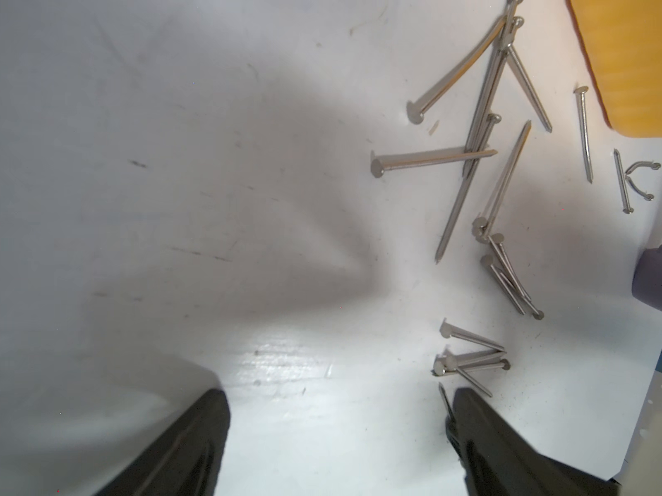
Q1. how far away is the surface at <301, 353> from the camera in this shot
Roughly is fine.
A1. It's 4 inches away.

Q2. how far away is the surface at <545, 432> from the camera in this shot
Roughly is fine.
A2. It's 10 inches away.

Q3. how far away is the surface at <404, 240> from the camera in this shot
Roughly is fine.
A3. It's 5 inches away.

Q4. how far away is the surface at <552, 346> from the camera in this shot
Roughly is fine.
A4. It's 9 inches away.

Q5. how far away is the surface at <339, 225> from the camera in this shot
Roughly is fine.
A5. It's 4 inches away.

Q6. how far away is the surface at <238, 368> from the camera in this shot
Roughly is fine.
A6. It's 4 inches away.

